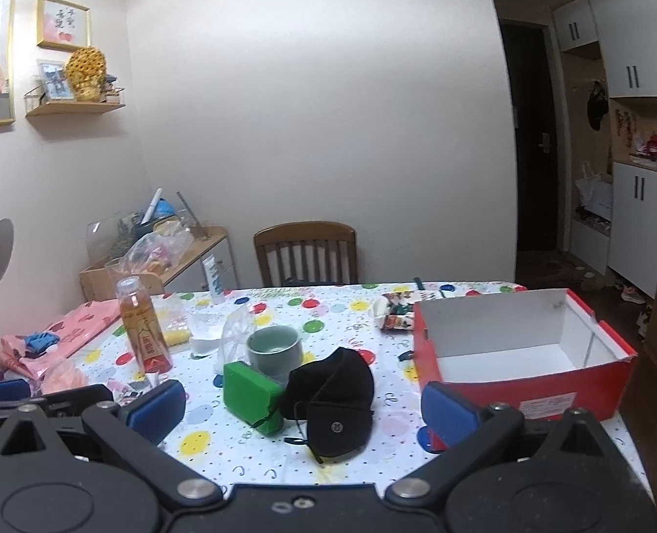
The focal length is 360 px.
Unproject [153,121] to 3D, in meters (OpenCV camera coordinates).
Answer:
(-0.783, -0.683, 1.437)

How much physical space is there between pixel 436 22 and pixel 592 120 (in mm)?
2175

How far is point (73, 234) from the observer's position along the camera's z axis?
1038 mm

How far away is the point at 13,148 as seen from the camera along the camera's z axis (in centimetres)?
75.0

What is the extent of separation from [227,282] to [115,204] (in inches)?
23.43

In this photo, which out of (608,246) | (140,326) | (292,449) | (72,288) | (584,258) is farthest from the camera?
(584,258)

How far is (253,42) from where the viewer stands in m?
1.301

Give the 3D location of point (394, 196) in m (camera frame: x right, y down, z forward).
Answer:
(0.272, -0.290, 1.474)

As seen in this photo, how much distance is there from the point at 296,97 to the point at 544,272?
235.3cm

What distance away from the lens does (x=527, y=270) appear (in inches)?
104.67

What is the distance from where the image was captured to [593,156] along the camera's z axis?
2.433m

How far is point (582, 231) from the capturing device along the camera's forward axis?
2539 millimetres

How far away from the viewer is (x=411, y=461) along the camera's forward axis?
1.245 ft

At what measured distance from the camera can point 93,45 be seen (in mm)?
1068

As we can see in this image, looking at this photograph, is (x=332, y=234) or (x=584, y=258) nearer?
(x=332, y=234)

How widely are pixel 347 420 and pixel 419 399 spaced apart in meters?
0.132

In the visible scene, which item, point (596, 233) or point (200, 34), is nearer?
point (200, 34)
